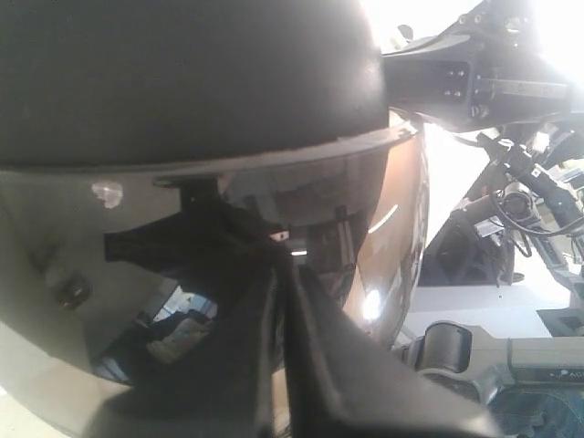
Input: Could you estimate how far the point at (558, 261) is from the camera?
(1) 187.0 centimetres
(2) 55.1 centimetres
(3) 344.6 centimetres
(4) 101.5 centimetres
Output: 4
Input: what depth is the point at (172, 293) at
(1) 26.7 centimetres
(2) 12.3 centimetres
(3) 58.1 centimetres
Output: 2
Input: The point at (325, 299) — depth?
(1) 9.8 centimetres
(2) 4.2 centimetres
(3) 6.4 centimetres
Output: 1
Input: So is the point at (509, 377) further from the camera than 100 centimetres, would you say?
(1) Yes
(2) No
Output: 2
